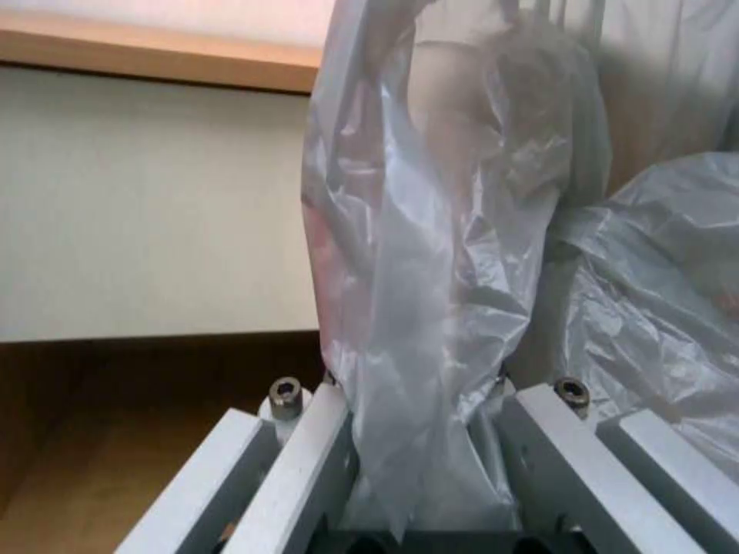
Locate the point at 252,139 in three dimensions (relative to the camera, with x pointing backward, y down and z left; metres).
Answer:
(-0.251, -0.069, 0.078)

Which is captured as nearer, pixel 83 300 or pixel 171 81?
pixel 171 81

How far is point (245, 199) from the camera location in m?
0.265

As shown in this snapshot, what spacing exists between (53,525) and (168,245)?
34.2cm

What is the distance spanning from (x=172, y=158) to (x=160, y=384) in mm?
427

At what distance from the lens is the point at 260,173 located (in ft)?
0.857

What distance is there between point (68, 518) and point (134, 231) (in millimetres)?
335

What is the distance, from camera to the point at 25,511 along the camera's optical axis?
0.420 meters

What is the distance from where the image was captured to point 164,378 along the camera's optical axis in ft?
1.925

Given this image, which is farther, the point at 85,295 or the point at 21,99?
the point at 85,295

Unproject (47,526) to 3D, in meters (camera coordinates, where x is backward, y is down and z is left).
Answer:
(-0.414, 0.209, 0.358)

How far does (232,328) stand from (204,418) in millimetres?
297

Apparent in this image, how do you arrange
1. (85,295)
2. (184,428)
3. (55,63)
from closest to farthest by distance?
(55,63) < (85,295) < (184,428)

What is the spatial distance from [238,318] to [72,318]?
0.378ft

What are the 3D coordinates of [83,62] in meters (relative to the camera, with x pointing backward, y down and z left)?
(-0.211, -0.091, 0.162)

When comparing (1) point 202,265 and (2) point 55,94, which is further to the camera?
(1) point 202,265

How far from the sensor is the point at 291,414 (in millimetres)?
96

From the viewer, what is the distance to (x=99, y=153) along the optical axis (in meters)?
0.236

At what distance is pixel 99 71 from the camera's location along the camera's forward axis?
0.721 feet

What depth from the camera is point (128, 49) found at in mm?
213

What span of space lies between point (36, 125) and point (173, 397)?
0.401 m

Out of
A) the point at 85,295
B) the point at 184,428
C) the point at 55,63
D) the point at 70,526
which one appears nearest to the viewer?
the point at 55,63

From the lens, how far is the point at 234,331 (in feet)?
0.995
